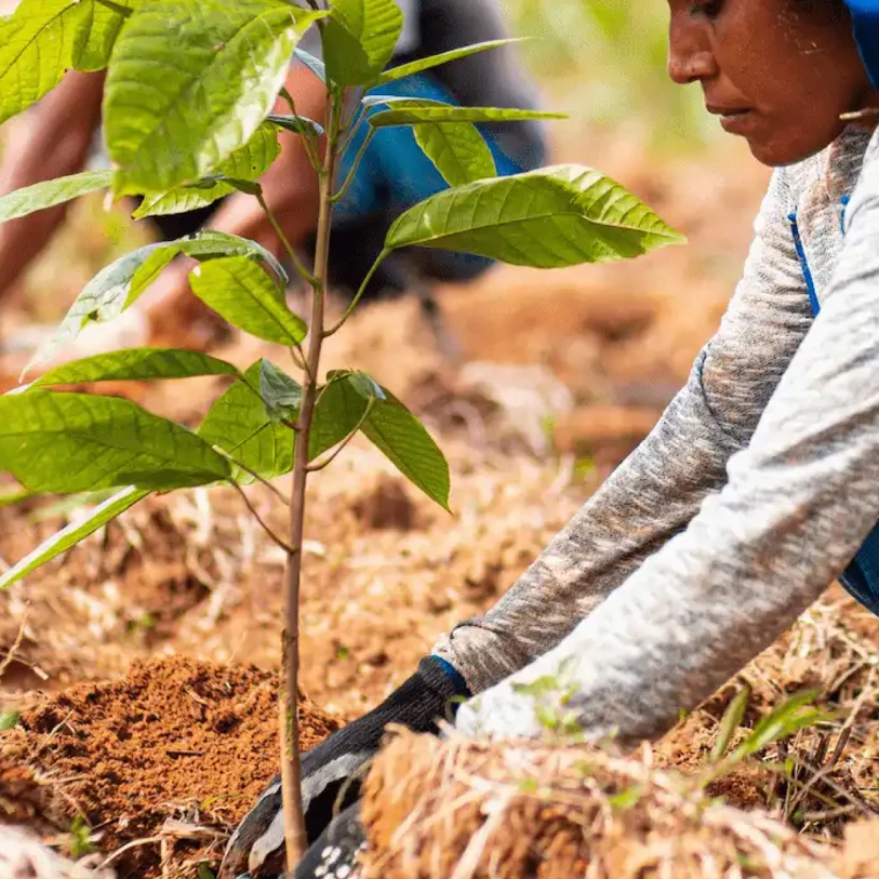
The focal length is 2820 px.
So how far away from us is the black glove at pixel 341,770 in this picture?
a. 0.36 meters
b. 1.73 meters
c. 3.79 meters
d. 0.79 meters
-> b. 1.73 meters
